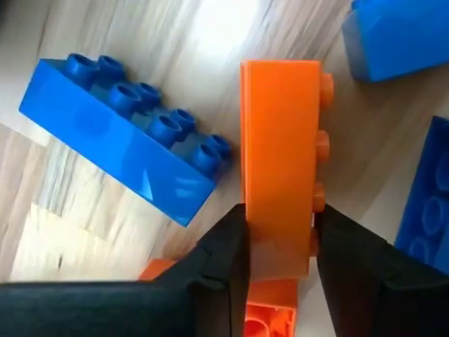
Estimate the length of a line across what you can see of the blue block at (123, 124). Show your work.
True span ≈ 6.3 cm
Edge pixels: (37, 64), (213, 188)
Span in the image = √((213 − 37)² + (188 − 64)²) = 215 px
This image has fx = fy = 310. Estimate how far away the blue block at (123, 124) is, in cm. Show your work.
Depth = focal length × true span ÷ span in the image = 310 × 6.3 ÷ 215 = 9.1 cm
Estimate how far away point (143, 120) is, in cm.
10.3
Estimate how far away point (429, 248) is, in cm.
10.1
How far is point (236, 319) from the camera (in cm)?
7.2
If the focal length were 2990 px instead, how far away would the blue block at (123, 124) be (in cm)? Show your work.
Depth = focal length × true span ÷ span in the image = 2990 × 6.3 ÷ 215 = 87.6 cm
